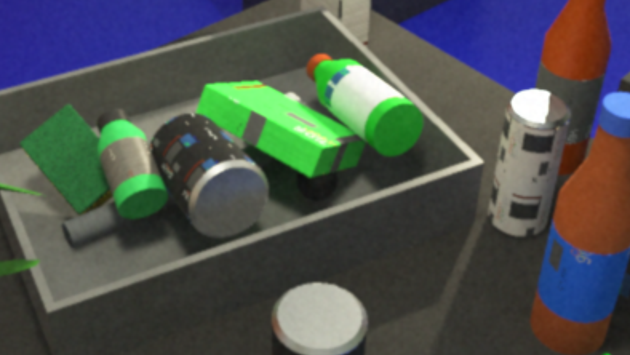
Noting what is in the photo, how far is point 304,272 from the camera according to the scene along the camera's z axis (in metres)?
0.864

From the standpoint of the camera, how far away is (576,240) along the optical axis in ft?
2.473

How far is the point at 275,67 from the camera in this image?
110.1 cm

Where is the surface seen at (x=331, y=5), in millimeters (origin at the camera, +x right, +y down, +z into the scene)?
(19, -195, 1107)

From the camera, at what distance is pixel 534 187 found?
88.5cm

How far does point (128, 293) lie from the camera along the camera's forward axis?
773 mm

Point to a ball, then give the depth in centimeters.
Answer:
[317, 186], 92.7 centimeters

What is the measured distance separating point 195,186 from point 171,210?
13.2cm

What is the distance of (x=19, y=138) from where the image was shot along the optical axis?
0.990 m

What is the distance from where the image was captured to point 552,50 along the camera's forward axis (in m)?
0.918

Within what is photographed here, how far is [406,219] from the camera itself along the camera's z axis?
88.8 centimetres

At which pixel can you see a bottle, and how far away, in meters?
[128,167], 0.849 meters

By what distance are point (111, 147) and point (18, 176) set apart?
0.157m

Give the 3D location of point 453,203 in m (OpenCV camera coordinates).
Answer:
(0.124, 0.023, 0.907)
